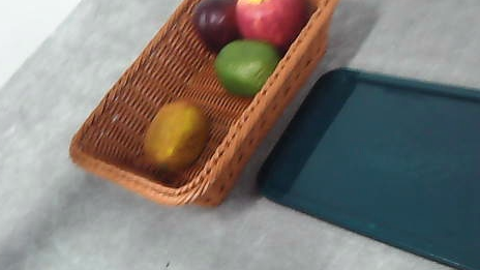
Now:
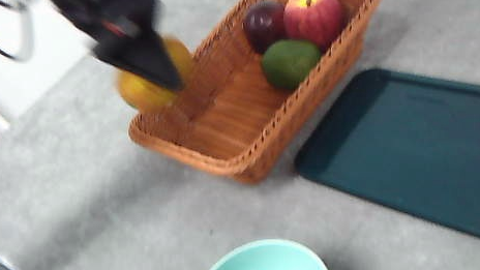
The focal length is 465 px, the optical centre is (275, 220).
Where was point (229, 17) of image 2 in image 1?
[177, 14]
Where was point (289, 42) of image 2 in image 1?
[243, 44]
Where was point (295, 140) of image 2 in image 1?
[257, 154]
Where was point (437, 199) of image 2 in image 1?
[414, 224]
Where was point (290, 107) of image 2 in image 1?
[246, 121]
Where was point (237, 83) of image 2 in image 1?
[190, 87]
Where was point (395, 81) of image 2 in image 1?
[364, 82]
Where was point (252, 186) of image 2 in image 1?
[211, 209]
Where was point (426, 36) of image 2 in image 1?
[398, 28]
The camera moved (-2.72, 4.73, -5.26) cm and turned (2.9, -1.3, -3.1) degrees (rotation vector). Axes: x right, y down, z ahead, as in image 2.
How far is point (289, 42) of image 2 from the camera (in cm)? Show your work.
Same point in image 1: (243, 44)
Lens distortion: small
With the camera's turn undone = (243, 44) rotated by (-2.9, 1.3, 3.1) degrees = (263, 69)
Shift in y = 69 - 42 = 27 px
Pixels from centre = 69 - 220 = -151 px
Depth = (focal length * move down - pixels from centre * move ahead) / shift = (465 * 4.73 - (-151) * (-5.26)) / 27 = (2199.45 - 794.26) / 27 = 1405.19 / 27 = 52.0 cm
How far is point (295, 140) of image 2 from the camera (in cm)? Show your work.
Same point in image 1: (257, 154)
Lens distortion: small
With the camera's turn undone = (257, 154) rotated by (-2.9, 1.3, 3.1) degrees = (271, 177)
Shift in y = 177 - 140 = 37 px
Pixels from centre = 177 - 220 = -43 px
Depth = (focal length * move down - pixels from centre * move ahead) / shift = (465 * 4.73 - (-43) * (-5.26)) / 37 = (2199.45 - 226.18) / 37 = 1973.27 / 37 = 53.3 cm
